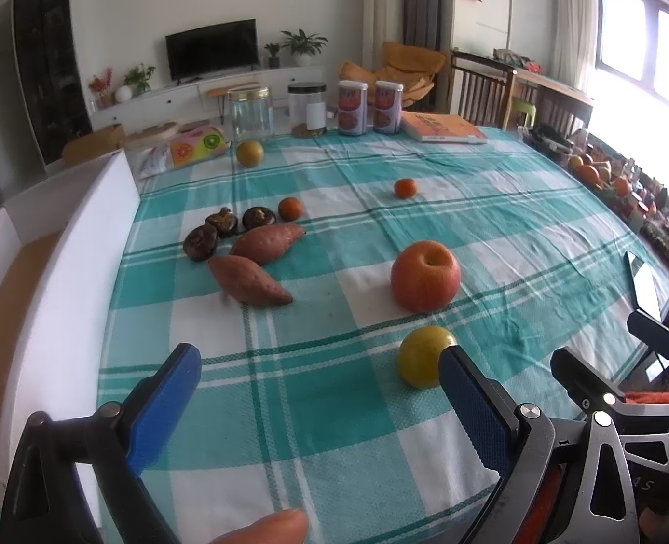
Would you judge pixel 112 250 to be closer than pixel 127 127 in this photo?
Yes

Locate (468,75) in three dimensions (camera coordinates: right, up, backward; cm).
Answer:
(110.2, 155.3, -183.3)

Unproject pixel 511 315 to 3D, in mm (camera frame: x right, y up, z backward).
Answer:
(190, -47, -276)

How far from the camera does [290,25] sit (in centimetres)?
206.5

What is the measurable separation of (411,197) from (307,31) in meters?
2.784

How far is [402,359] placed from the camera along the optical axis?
0.218m

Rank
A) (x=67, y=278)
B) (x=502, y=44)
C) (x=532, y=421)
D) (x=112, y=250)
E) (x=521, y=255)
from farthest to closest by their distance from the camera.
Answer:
(x=502, y=44) → (x=521, y=255) → (x=112, y=250) → (x=67, y=278) → (x=532, y=421)

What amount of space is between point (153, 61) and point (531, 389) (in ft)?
10.592

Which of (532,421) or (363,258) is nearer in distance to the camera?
(532,421)

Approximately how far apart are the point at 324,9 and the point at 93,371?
316.7 centimetres

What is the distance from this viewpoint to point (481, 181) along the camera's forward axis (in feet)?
1.563

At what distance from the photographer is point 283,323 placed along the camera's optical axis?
0.269 m

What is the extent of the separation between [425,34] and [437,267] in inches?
106.72

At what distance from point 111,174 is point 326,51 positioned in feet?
9.417

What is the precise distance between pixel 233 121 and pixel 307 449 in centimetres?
57.7

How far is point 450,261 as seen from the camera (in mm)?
254

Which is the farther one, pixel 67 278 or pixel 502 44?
pixel 502 44

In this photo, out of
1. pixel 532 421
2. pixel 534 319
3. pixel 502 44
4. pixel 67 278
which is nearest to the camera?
pixel 532 421

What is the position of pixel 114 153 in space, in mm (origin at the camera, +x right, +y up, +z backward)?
(-335, 180, -338)

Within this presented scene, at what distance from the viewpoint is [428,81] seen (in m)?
1.705

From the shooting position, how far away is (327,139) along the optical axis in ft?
1.919

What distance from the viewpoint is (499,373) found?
229mm

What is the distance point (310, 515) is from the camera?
0.153m
